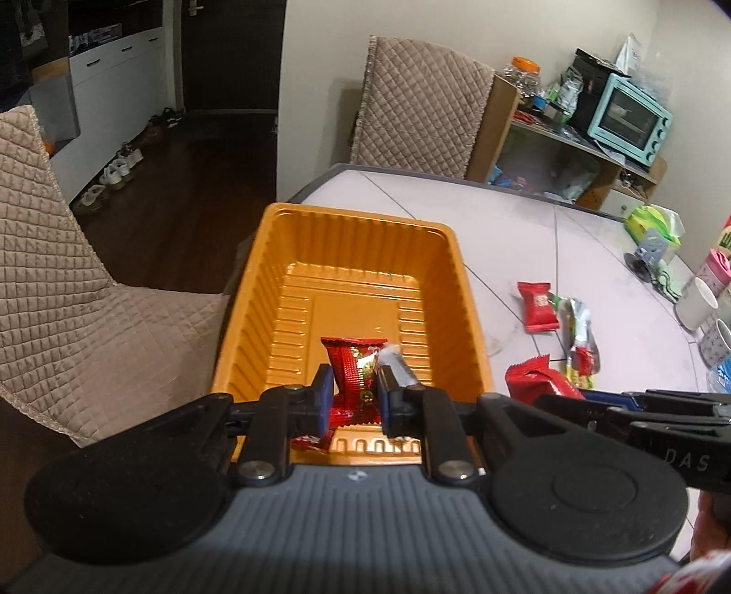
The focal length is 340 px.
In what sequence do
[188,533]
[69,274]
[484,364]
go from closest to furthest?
[188,533] < [484,364] < [69,274]

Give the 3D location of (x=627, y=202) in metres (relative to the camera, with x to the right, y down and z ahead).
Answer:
(1.204, -0.384, 1.124)

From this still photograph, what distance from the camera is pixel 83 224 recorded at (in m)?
1.429

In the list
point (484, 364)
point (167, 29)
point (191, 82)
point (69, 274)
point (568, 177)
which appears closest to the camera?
point (484, 364)

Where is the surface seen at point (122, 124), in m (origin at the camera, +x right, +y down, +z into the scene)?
(-1.639, -1.153, 1.752)

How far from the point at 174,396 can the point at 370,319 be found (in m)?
0.462

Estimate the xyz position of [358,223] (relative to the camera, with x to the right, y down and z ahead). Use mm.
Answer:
(2, -74, 380)

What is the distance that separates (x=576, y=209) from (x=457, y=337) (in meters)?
0.599

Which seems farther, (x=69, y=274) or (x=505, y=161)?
(x=505, y=161)

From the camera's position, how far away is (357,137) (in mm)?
1102

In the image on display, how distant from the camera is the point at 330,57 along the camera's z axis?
1.090m

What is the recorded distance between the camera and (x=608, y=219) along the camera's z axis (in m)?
0.684

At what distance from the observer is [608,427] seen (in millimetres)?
115

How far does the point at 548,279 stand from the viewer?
0.469m

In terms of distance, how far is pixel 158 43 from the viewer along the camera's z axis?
182.5 centimetres

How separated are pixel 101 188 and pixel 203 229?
86.1cm

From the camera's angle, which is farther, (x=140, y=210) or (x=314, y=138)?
(x=140, y=210)

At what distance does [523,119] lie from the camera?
3.043 ft

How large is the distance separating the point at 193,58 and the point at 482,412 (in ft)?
10.566

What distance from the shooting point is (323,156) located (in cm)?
143.1

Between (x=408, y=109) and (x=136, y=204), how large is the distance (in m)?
1.529

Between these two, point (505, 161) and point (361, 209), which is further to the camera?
point (505, 161)

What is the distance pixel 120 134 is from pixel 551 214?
8.261 feet
